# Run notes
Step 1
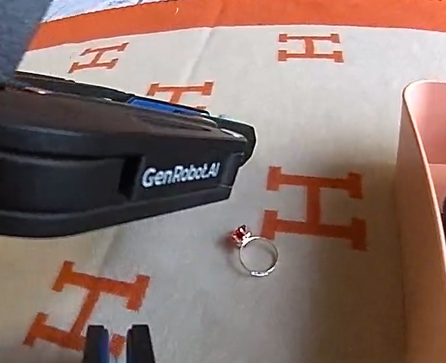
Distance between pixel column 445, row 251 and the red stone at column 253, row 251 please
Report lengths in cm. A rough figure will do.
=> Just about 9 centimetres.
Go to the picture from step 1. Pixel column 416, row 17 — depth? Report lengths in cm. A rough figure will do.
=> Roughly 31 centimetres.
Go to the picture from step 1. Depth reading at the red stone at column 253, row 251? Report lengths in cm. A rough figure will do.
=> Roughly 17 centimetres.
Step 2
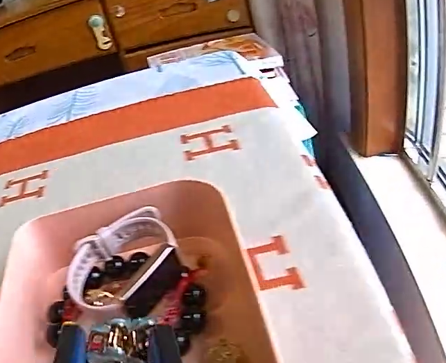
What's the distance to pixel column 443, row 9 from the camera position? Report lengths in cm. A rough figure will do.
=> Depth: 59 centimetres.
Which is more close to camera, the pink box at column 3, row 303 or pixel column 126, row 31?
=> The pink box at column 3, row 303 is closer to the camera.
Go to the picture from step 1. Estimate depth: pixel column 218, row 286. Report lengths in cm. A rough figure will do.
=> Close to 16 centimetres.
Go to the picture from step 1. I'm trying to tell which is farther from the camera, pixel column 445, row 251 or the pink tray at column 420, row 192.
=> It's the pink tray at column 420, row 192.
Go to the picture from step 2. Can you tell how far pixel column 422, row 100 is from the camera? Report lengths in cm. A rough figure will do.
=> Roughly 82 centimetres from the viewpoint.
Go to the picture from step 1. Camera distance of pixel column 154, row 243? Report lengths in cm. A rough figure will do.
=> Pixel column 154, row 243 sits about 18 centimetres away.
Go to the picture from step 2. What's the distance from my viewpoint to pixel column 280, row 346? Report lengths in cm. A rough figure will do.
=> It's roughly 20 centimetres from the lens.
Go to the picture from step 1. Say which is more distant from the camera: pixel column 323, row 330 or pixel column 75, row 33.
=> I'd go with pixel column 75, row 33.
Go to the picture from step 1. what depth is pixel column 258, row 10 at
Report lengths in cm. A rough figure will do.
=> It's roughly 35 centimetres from the lens.
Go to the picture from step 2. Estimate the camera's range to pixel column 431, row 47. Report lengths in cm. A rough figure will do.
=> Roughly 76 centimetres from the viewpoint.
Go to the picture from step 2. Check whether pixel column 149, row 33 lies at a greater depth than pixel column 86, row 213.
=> yes
